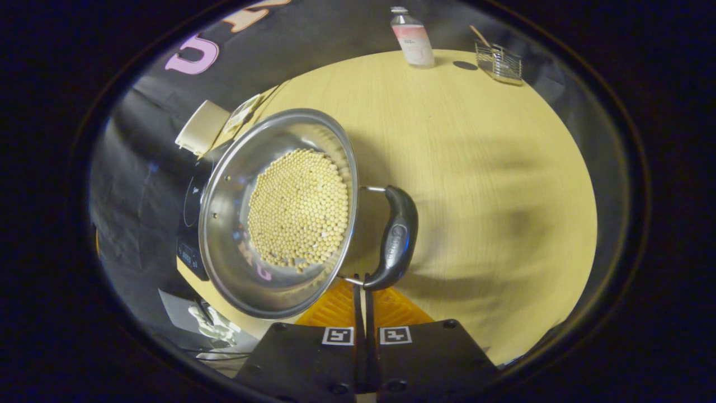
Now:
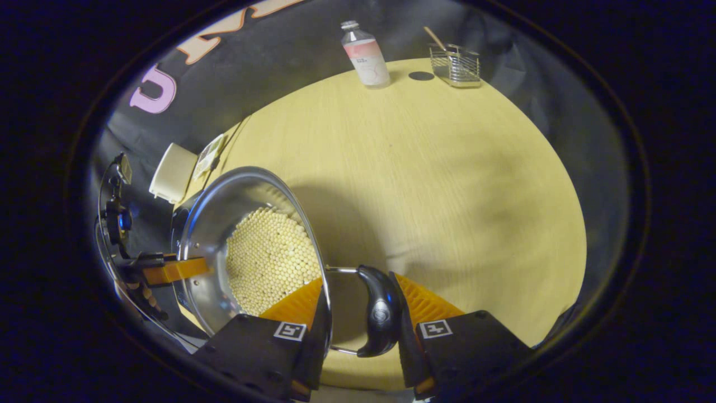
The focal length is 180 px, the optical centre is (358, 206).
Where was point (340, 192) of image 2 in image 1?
[373, 152]
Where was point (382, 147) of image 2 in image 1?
[421, 117]
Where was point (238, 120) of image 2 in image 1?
[276, 84]
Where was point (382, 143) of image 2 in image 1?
[422, 114]
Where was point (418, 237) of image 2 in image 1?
[444, 205]
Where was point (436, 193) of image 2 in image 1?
[468, 166]
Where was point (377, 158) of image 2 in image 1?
[415, 125]
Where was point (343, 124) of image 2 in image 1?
[385, 93]
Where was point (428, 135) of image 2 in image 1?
[466, 114]
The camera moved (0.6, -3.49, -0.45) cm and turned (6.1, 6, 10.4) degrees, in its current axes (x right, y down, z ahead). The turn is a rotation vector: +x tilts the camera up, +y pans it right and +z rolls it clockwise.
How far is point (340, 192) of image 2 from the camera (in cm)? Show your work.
Match in image 1: (373, 152)
Lens distortion: too large to triangulate
Depth by eye ≈ 23.5 cm
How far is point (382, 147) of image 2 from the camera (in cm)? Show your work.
Match in image 1: (421, 117)
Lens distortion: too large to triangulate
Depth by eye ≈ 23.9 cm
